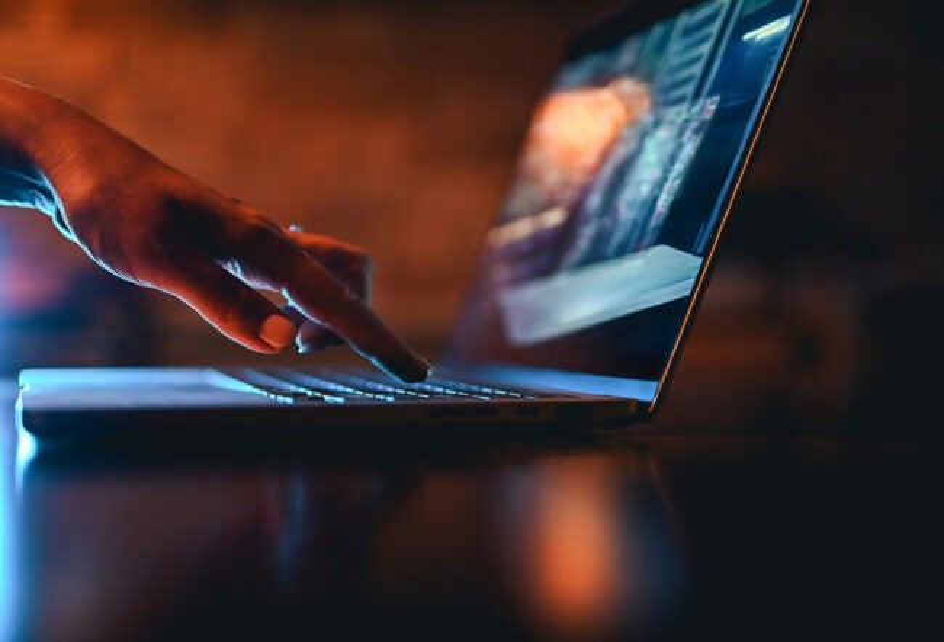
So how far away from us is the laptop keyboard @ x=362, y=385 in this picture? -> About 55.4 cm.
